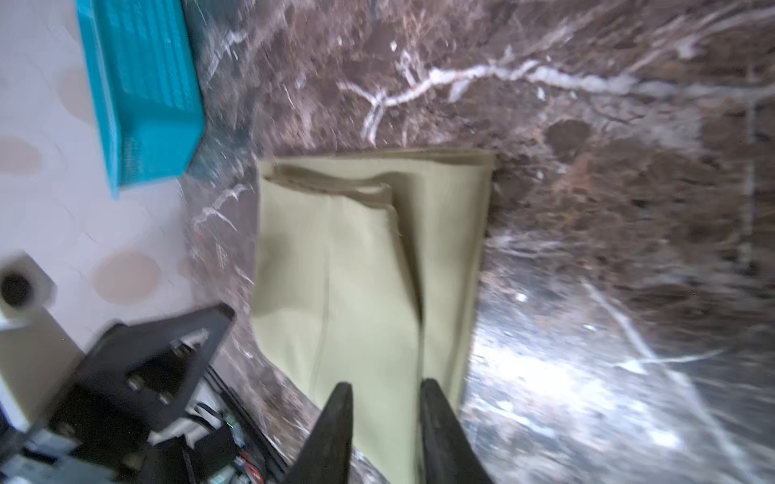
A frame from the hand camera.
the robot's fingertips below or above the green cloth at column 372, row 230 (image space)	below
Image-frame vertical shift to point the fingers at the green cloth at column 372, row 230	up
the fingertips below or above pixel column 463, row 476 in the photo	above
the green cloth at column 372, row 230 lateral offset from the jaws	7 mm to the left
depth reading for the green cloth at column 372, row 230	156 mm
